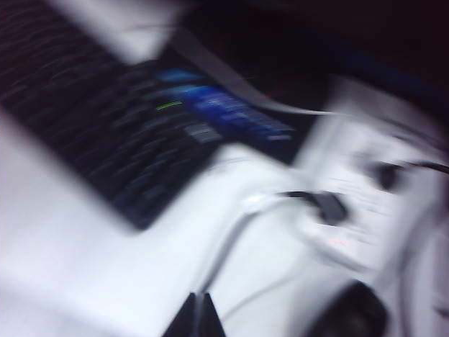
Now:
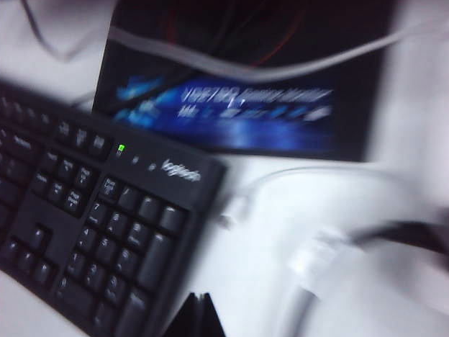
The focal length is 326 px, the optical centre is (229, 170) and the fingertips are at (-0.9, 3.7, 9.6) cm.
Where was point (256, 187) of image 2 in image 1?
[231, 162]
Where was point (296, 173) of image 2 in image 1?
[254, 162]
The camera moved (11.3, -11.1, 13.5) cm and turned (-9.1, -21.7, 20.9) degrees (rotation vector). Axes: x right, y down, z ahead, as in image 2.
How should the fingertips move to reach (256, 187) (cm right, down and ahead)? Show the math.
Same point in image 1: (231, 162)
Lens distortion: small
Without the rotation = (231, 162) rotated by (9.1, 21.7, -20.9) degrees = (346, 83)
Disparity in y = 83 - 187 = -104 px
Pixels from centre = 83 - 170 = -87 px
Depth = (focal length * move down - pixels from centre * move ahead) / disparity = (326 * (-11.1) - (-87) * 13.5) / (-104) = (-3618.6 - (-1174.5)) / (-104) = -2444.1 / (-104) = 23.5 cm
Right of the camera = (x - centre x) * depth / focal length = (256 - 229) * 23.5 / 326 = 1.9 cm
Down from the camera = (y - centre y) * depth / focal length = (187 - 170) * 23.5 / 326 = 1.2 cm
From the fingertips = (right, down, depth) - fingertips = (1.9, 1.2, 23.5) - (-0.9, 3.7, 9.6) = (2.8, -2.5, 13.9) cm
Between the fingers? no
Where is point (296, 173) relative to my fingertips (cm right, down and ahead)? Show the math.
Same point in image 1: (254, 162)
Lens distortion: small
Without the rotation = (254, 162) rotated by (9.1, 21.7, -20.9) degrees = (372, 72)
Disparity in y = 72 - 173 = -101 px
Pixels from centre = 72 - 170 = -98 px
Depth = (focal length * move down - pixels from centre * move ahead) / disparity = (326 * (-11.1) - (-98) * 13.5) / (-101) = (-3618.6 - (-1323)) / (-101) = -2295.6 / (-101) = 22.7 cm
Right of the camera = (x - centre x) * depth / focal length = (296 - 229) * 22.7 / 326 = 4.7 cm
Down from the camera = (y - centre y) * depth / focal length = (173 - 170) * 22.7 / 326 = 0.2 cm
From the fingertips = (right, down, depth) - fingertips = (4.7, 0.2, 22.7) - (-0.9, 3.7, 9.6) = (5.6, -3.5, 13.1) cm
Between the fingers? no
